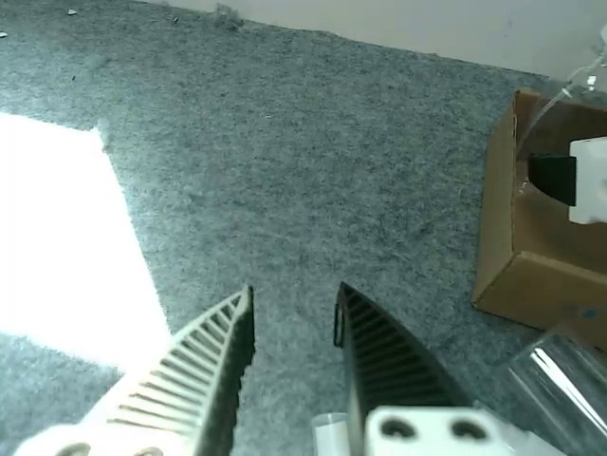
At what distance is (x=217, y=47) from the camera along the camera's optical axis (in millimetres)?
341

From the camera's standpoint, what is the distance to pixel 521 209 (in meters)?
0.24

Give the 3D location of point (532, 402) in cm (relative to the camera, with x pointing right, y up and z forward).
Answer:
(10.2, -7.5, 18.9)

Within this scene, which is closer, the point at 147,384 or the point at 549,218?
the point at 147,384

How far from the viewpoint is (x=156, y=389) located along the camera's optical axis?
0.300 feet

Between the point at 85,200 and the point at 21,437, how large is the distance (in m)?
0.13

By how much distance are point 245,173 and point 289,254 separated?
65mm

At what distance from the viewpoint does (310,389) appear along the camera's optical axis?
19.0 centimetres

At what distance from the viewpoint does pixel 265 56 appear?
33.5 cm

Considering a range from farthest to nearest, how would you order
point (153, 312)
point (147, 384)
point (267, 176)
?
1. point (267, 176)
2. point (153, 312)
3. point (147, 384)

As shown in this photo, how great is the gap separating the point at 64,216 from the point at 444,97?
259mm

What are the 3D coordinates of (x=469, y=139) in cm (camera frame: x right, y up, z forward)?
(11.0, 6.1, 28.3)

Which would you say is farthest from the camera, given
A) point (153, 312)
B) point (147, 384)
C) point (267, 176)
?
point (267, 176)

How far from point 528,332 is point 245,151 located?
7.42 inches

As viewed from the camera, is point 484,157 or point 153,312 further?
point 484,157

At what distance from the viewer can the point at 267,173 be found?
262mm

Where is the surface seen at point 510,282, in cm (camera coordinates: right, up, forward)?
(9.2, -2.3, 19.0)

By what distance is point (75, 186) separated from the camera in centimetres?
25.4

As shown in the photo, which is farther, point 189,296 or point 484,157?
point 484,157

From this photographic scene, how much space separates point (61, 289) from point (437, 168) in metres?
0.22

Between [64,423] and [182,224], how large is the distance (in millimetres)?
108

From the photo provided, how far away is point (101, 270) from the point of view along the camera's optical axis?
0.22 m

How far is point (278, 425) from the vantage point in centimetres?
18.2
